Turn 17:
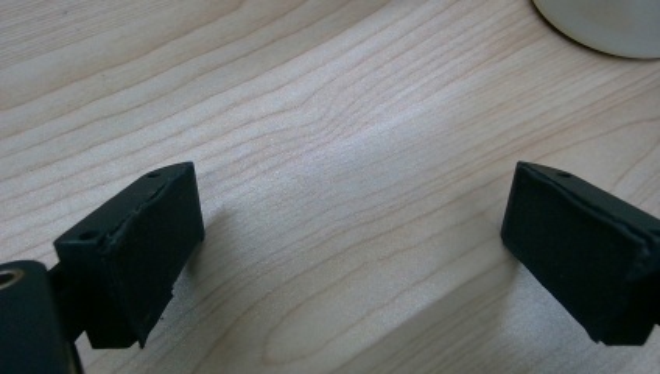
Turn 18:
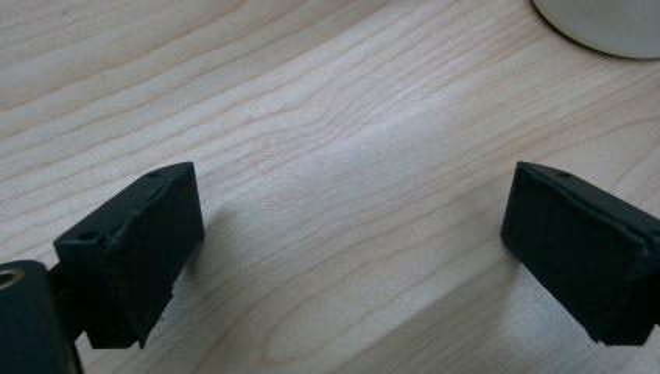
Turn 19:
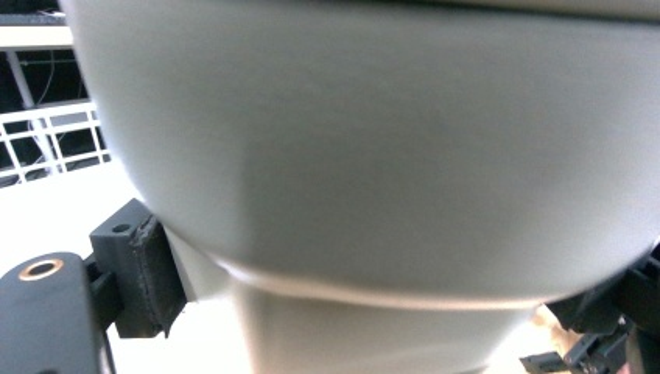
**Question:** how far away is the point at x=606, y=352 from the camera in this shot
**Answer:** 13.3 inches

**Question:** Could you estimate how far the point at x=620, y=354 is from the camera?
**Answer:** 13.5 inches

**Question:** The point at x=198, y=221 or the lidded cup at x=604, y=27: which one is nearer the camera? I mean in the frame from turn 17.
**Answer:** the point at x=198, y=221

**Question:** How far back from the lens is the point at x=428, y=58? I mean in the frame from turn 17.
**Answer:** 4.9 inches

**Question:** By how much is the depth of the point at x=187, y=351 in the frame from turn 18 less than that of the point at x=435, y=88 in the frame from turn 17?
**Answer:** 1.3 inches

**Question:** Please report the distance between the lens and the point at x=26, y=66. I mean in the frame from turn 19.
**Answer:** 56.8 inches

